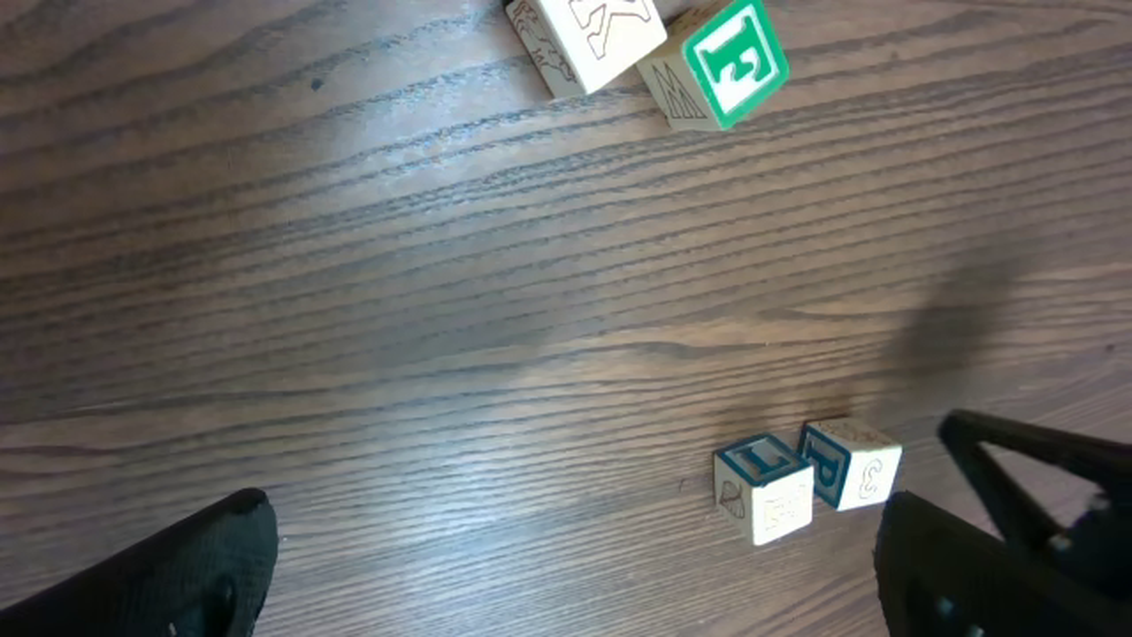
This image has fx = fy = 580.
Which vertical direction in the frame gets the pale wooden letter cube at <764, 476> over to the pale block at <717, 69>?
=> up
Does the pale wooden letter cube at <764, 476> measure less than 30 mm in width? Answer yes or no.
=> no
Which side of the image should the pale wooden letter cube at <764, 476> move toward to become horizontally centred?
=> left
